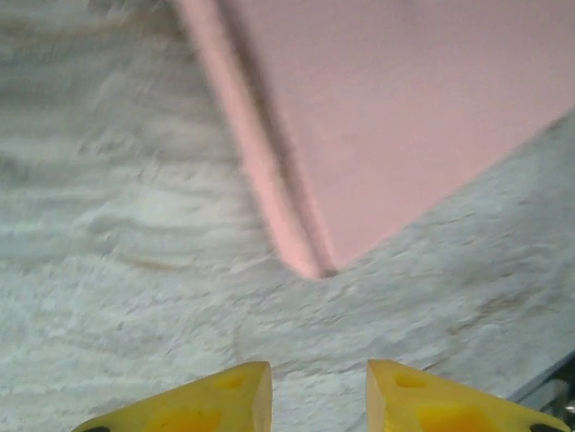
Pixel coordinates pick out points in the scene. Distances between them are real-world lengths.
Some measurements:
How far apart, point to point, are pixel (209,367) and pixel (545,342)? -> 26.3 centimetres
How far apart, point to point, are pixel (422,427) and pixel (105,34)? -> 13.4 centimetres
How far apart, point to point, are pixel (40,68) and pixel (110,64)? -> 1.9 centimetres
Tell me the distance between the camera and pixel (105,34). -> 13.2 centimetres
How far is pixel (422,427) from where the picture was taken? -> 6.6 centimetres
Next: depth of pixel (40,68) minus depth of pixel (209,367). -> -5.0 centimetres
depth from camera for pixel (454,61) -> 14.9 centimetres
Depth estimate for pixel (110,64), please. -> 13.4 centimetres
